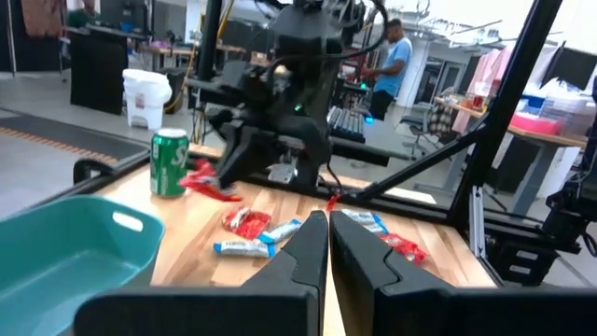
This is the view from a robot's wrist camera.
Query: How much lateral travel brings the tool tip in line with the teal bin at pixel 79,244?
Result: 29.6 centimetres left.
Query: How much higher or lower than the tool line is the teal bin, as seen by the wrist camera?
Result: 16.4 centimetres down.
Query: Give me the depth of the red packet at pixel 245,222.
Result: About 53.9 centimetres.
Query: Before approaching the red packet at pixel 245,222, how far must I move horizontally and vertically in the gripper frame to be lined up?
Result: 11.0 centimetres left / 21.5 centimetres down.
